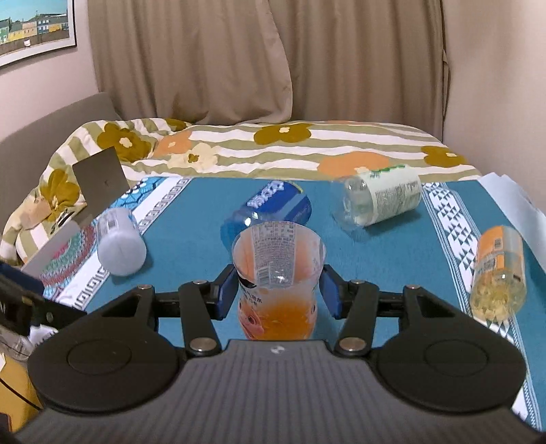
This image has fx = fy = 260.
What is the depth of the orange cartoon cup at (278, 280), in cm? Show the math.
Real size ≈ 3.8 cm
Opposite edges: (239, 280), (318, 280)
Size in pixels = 318 - 239 = 79 px
Distance = focal length × real size / size in pixels = 260 × 3.8 / 79 = 12.5 cm
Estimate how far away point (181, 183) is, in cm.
43.9
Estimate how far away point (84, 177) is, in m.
0.596
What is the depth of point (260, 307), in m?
0.117
